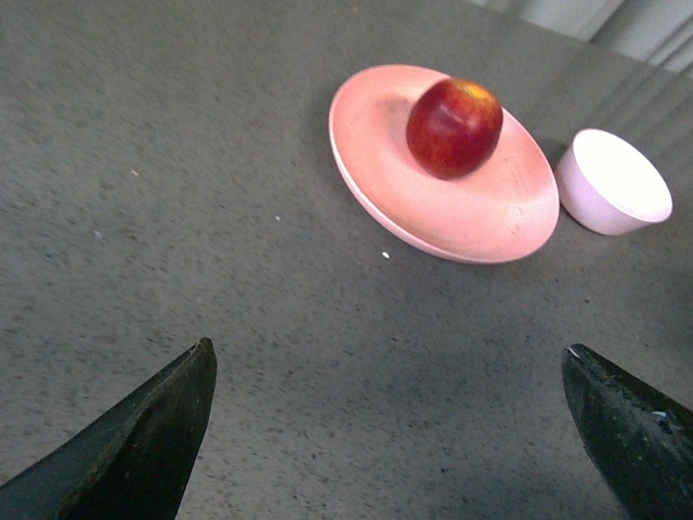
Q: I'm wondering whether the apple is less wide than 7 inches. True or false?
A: true
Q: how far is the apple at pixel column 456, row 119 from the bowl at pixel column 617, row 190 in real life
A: roughly 9 inches
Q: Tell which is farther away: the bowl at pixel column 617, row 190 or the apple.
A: the bowl
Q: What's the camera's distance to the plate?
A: roughly 15 inches
